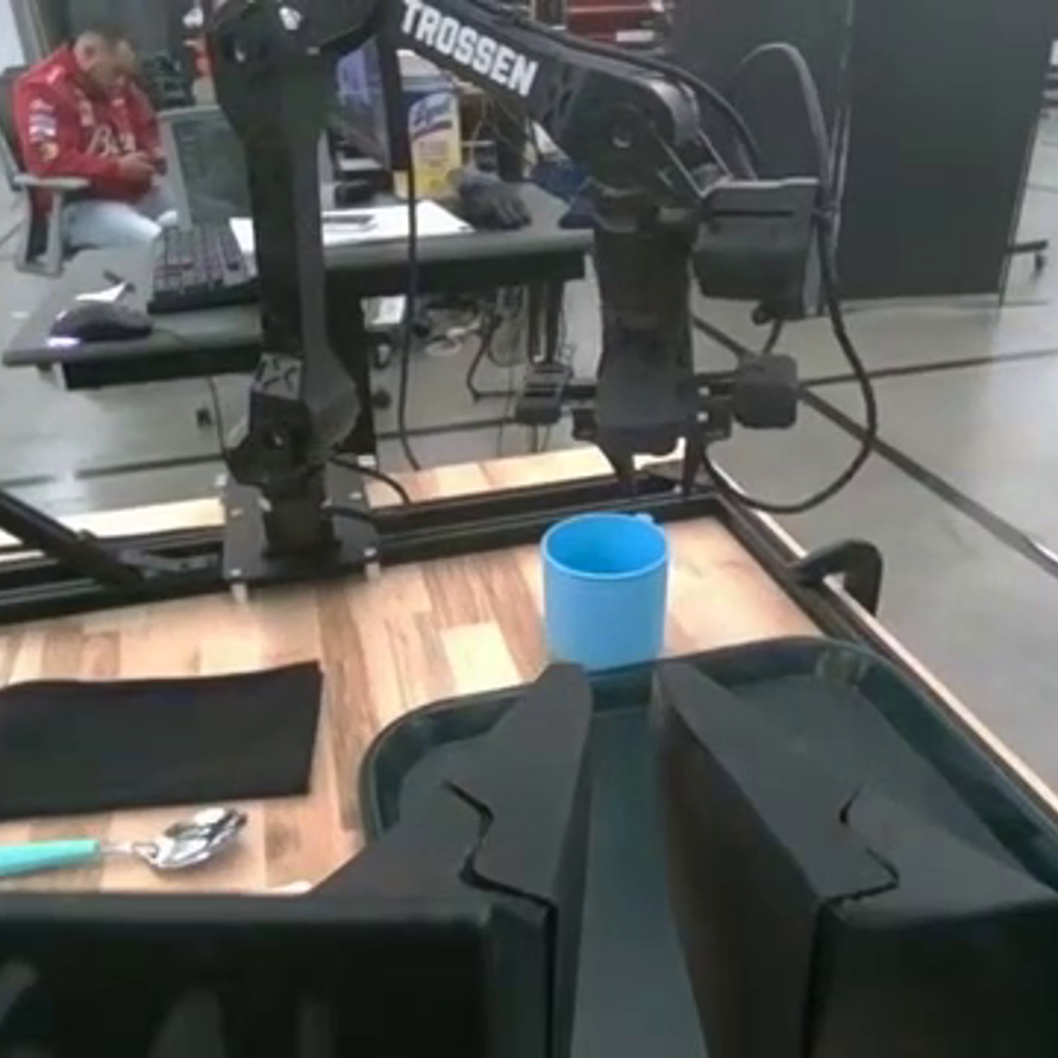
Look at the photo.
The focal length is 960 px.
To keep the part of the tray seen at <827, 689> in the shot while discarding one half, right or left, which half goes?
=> left
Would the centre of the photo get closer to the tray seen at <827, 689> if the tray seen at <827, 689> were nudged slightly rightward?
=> no
